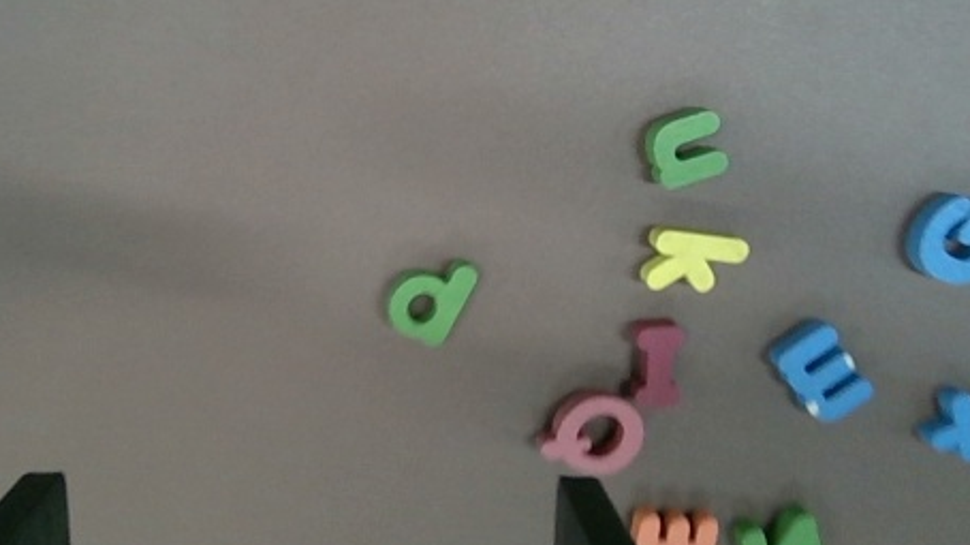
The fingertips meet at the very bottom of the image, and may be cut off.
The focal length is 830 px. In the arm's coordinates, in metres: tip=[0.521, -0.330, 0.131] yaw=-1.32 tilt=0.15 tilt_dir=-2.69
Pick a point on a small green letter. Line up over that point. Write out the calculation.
Small green letter: pixel (426, 298)
Where the gripper would land: (323, 292)
Offset right in the image ≈ 0.037 m
Offset up in the image ≈ -0.003 m
Image right, in the arm's axes = (cos(yaw), sin(yaw)) = (cos(-1.32), sin(-1.32)) = (0.248, -0.969)
Image up, in the arm's axes = (-sin(yaw), cos(yaw)) = (0.969, 0.248)
Move = offset right × image right + offset up × image up = 0.037 × (0.248, -0.969) + (-0.003) × (0.969, 0.248) = (0.006, -0.037) m
Goal = tip + move = (0.521, -0.330) + (0.006, -0.037) = (0.527, -0.367) m
Distance to move = √(0.006² + (-0.037)²) = 0.037 m
Lined up before moving (within 0.02 m)? 0.037 ≥ 0.02, so no
